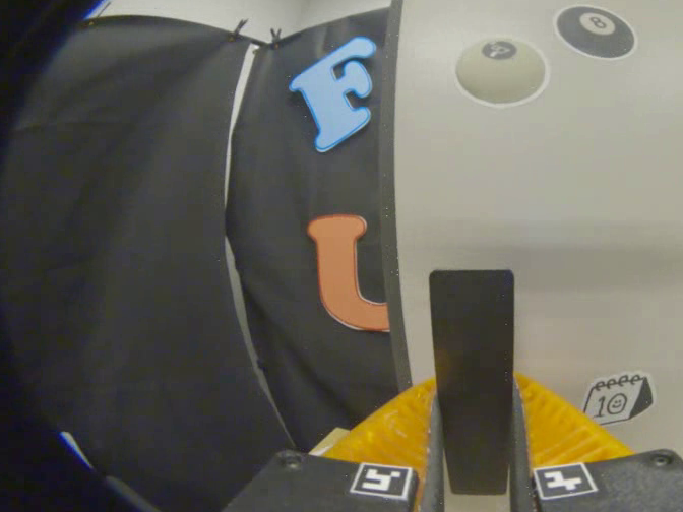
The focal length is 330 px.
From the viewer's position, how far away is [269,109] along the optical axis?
38.84 inches

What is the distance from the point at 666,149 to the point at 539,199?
86mm

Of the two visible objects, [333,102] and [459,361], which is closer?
[459,361]

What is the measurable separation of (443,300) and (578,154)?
11.0 cm

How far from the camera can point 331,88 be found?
0.862 m

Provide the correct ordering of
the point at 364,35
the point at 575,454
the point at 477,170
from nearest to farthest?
the point at 575,454
the point at 477,170
the point at 364,35

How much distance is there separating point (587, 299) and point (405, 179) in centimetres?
12.0

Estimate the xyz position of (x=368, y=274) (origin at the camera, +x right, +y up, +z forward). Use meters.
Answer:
(0.066, -0.053, 0.813)

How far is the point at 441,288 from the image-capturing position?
114 millimetres

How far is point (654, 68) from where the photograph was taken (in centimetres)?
9.2

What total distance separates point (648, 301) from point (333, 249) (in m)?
0.776

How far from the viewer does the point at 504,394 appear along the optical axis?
106 millimetres

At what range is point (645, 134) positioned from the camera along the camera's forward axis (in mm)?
104

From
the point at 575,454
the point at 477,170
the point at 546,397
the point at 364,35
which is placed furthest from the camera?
the point at 364,35

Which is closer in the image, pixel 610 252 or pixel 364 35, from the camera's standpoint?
pixel 610 252

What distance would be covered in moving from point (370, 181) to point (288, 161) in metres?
0.297

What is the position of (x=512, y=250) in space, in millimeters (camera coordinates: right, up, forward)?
(82, 3, 143)

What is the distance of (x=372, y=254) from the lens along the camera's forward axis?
2.644ft

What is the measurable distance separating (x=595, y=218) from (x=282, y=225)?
89.1 centimetres

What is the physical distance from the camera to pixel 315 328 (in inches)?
35.90

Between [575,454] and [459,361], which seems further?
[459,361]

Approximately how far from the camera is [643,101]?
10.0cm

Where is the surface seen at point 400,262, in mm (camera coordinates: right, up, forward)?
(30, -4, 166)
